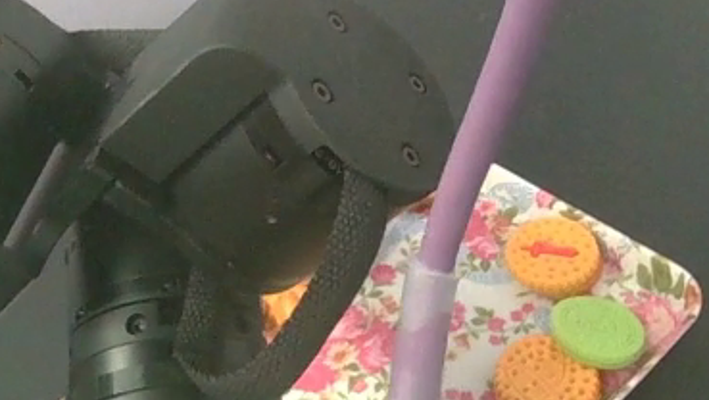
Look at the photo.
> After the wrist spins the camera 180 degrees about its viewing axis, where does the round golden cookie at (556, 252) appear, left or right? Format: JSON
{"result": "left"}
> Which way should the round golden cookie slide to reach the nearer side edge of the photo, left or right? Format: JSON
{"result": "right"}
